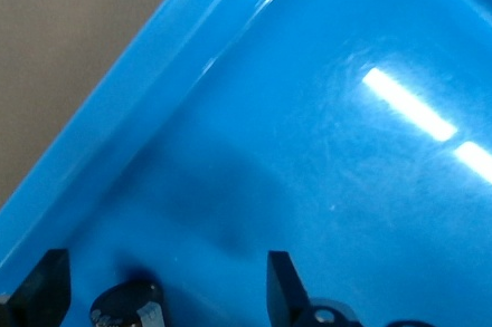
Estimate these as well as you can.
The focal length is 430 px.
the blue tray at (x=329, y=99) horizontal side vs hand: Right.
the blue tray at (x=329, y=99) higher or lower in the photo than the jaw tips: Higher.
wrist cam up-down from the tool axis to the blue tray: 7 cm up.
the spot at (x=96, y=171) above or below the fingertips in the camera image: Above.
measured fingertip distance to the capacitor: 2 cm.
